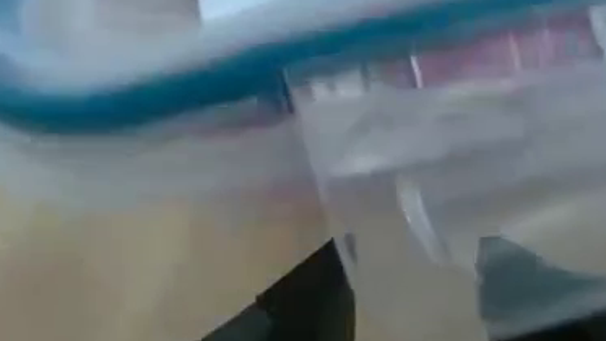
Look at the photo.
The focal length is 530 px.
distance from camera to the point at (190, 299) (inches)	5.1
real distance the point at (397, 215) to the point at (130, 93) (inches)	3.1
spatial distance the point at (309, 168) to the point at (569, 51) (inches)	2.9
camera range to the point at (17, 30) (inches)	7.1
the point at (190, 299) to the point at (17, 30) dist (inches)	4.3
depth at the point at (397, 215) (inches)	4.8
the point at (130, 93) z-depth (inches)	5.8
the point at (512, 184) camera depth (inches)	4.7
